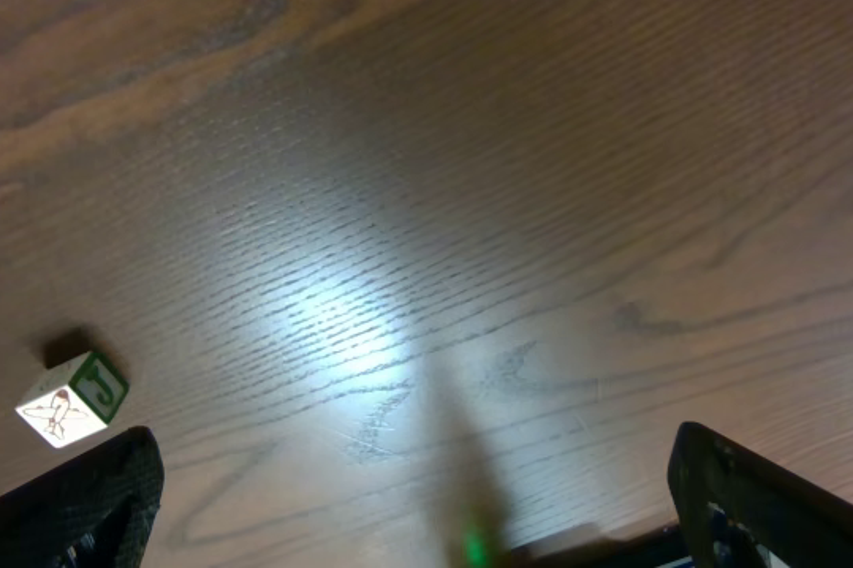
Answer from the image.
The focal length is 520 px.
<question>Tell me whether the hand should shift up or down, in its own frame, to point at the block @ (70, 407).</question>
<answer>Down.</answer>
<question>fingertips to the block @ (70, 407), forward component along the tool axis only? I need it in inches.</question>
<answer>Approx. 4.8 inches.</answer>
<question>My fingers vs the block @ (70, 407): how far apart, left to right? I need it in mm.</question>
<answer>Left 159 millimeters.</answer>
